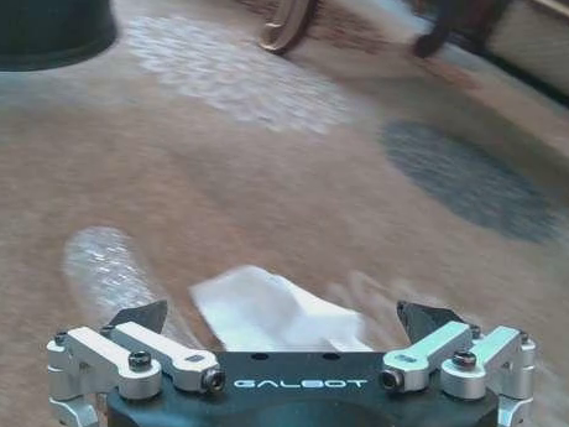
<question>which one closer to camera, the bottle @ x=111, y=271 or the wrapper @ x=272, y=313?</question>
<answer>bottle</answer>
<question>Quick one: the point at x=311, y=114 nearer the lens than the point at x=313, y=36?</question>
<answer>yes</answer>
<question>In terms of depth, which comes first from the camera: the point at x=223, y=114 or the point at x=111, y=266?</question>
<answer>point at x=111, y=266</answer>
<question>Quick one: the point at x=271, y=110 nearer the lens than the point at x=497, y=160?</question>
<answer>yes</answer>
<question>Give the depth of the point at x=140, y=292 relative to the camera. Give it in mm. Just the number.</question>
<answer>377</answer>
